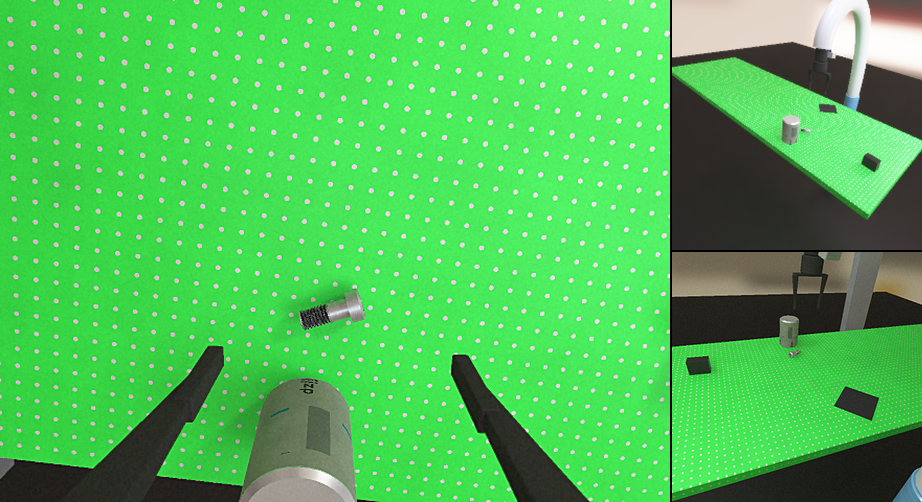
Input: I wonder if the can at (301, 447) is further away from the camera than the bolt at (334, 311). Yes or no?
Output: no
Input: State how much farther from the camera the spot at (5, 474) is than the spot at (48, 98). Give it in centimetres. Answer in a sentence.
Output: Depth difference is 104.4 centimetres.
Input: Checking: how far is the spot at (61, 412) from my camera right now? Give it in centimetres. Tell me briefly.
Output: Looks like 37.3 centimetres.
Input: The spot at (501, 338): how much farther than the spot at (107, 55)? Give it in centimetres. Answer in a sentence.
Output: I'd say 5.7 centimetres.
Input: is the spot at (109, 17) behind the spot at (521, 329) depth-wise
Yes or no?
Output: no
